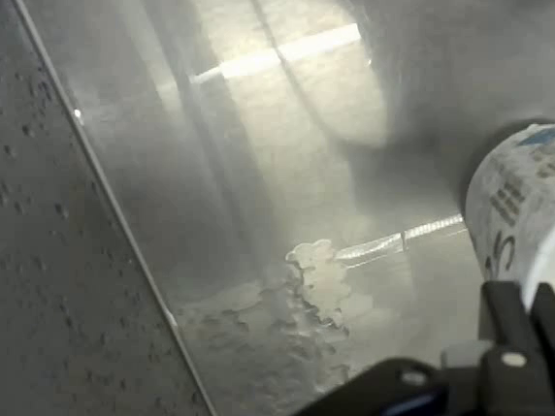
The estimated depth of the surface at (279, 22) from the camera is 25.5cm.
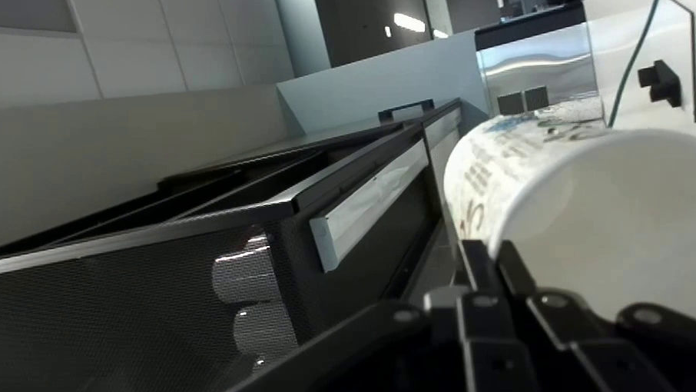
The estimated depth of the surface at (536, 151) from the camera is 17.1cm.
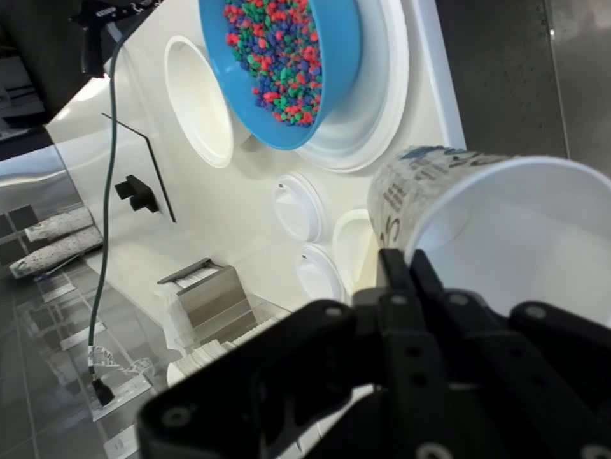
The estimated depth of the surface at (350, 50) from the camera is 36.1cm.
